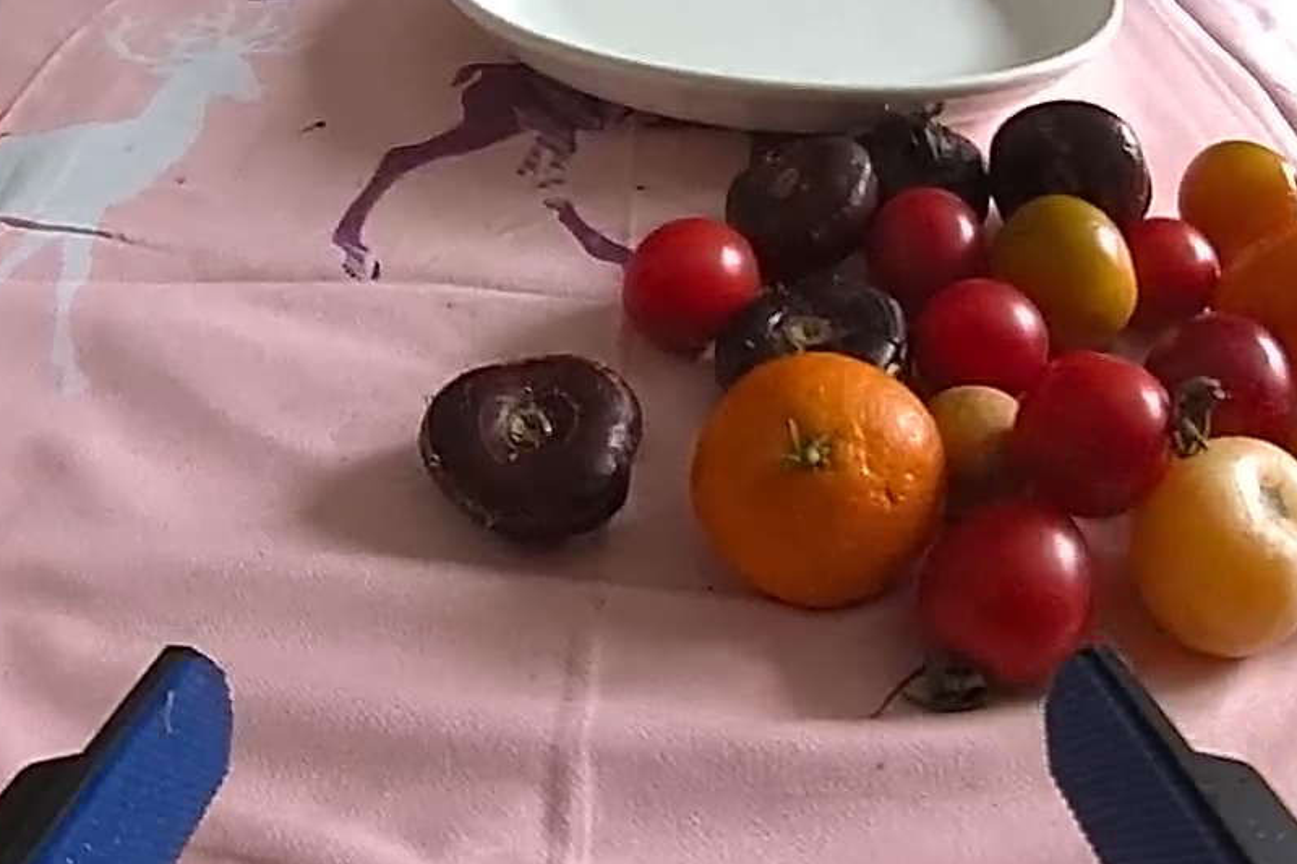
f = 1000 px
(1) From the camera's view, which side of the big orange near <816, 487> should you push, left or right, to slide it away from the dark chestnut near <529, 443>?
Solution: left
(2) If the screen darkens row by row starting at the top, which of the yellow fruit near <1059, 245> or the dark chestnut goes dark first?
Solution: the yellow fruit
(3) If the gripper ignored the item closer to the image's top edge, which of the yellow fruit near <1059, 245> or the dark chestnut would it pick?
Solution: the dark chestnut
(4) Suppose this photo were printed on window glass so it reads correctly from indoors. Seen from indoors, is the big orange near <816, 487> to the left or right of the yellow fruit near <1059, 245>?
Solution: left
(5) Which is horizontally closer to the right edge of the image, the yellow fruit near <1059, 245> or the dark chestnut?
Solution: the yellow fruit
